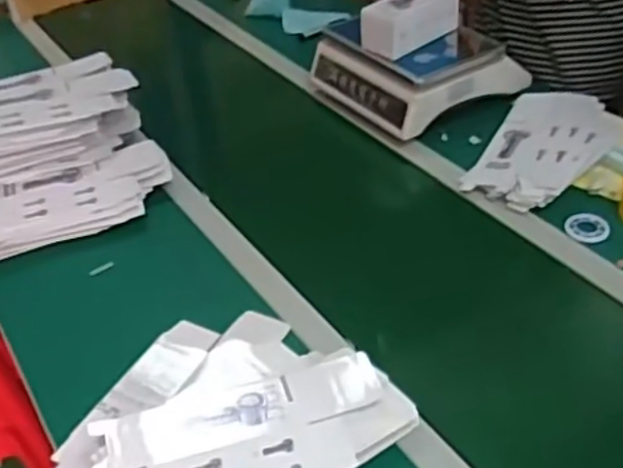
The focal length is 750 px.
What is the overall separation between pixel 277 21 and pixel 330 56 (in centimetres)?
40.0

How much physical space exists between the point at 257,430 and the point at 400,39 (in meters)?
0.700

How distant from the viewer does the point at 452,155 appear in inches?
46.57

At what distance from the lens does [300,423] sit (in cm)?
75.0

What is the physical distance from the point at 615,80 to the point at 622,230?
39.1cm

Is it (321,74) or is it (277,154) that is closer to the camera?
(321,74)

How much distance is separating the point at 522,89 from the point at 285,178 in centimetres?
87.1

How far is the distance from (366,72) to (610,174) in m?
0.423

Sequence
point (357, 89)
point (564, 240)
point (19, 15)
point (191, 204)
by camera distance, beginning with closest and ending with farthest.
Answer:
point (564, 240) < point (191, 204) < point (357, 89) < point (19, 15)

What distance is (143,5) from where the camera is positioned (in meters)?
1.934

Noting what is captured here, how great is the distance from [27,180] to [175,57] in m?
0.938

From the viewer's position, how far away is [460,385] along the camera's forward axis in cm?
88.4

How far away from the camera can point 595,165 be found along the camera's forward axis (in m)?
1.090

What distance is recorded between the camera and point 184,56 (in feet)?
6.566

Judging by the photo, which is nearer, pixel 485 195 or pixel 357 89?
pixel 485 195

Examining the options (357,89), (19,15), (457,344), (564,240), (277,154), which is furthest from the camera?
(277,154)

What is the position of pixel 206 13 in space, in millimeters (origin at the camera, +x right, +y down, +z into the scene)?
(-253, -529, 1808)

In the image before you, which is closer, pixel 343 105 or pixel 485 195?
pixel 485 195

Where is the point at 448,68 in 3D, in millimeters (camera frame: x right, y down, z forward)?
(223, -269, 1207)

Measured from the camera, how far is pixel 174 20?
196.2cm

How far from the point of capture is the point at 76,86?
1.242 meters

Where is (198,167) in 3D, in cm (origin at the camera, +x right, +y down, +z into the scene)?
(-32.1, -18.8, 212.8)

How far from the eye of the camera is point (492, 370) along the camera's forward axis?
33.77 inches
